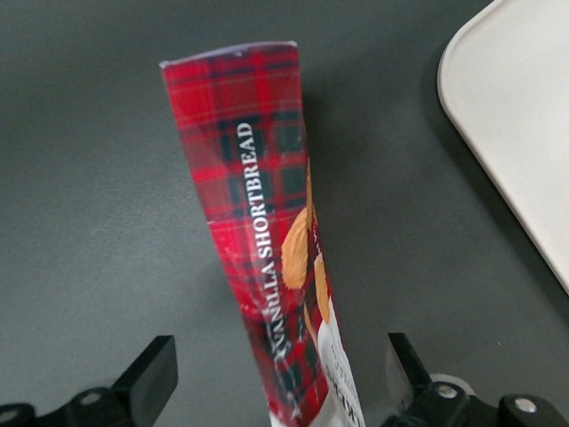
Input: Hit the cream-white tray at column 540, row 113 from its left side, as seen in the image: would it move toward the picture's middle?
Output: no
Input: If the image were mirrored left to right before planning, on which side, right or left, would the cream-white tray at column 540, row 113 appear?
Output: left
